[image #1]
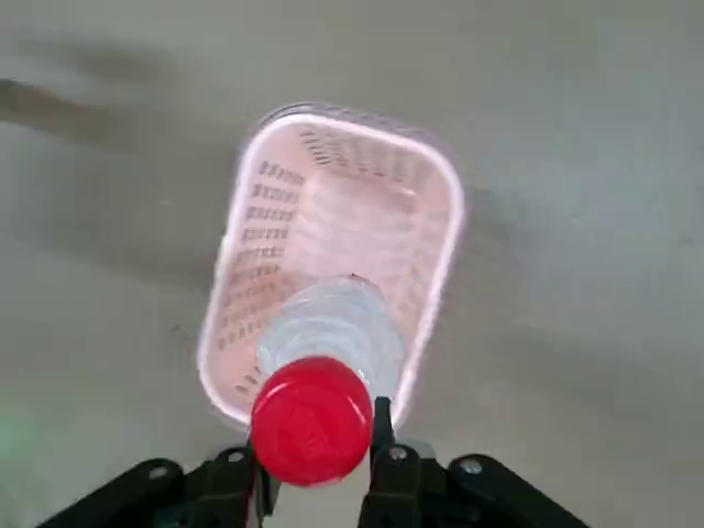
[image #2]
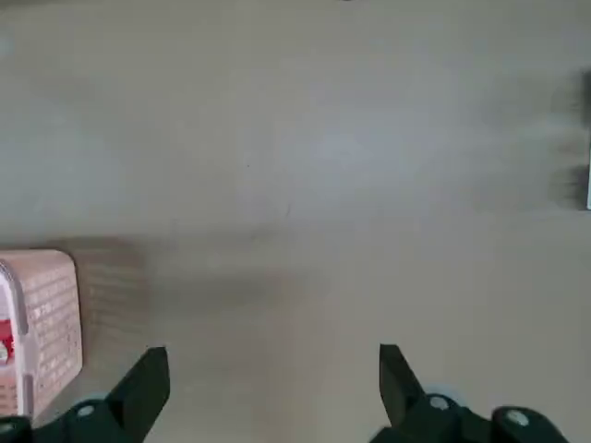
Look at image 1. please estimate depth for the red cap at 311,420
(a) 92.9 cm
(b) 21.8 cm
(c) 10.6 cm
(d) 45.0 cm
c

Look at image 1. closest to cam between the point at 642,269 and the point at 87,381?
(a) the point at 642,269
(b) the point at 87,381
a

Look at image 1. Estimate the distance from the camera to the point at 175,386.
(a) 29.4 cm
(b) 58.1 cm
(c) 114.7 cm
b

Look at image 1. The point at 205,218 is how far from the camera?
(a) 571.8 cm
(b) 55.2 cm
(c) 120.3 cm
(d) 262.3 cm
b

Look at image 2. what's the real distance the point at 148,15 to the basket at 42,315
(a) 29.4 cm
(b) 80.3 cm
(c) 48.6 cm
c

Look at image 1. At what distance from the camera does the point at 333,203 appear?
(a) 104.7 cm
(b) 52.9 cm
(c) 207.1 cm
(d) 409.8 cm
b

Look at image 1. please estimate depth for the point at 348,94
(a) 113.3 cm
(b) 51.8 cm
b

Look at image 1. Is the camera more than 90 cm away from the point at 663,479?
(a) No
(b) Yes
a

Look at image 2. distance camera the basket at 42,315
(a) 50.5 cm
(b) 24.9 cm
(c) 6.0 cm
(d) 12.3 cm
a

